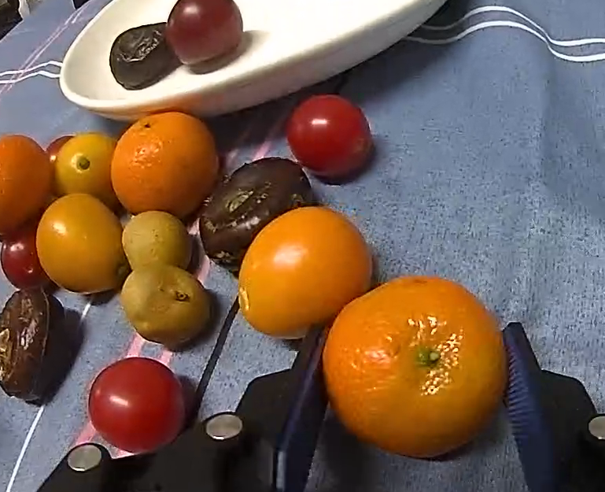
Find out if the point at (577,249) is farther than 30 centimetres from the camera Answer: no
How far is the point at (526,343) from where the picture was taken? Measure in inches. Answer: About 4.0 inches from the camera.
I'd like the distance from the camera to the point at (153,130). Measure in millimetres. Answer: The point at (153,130) sits about 180 millimetres away.
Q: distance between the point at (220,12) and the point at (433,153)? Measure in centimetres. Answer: I get 13.4 centimetres.
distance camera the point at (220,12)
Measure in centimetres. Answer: Approximately 22.2 centimetres.
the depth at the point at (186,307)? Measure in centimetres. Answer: I'd estimate 14.8 centimetres.
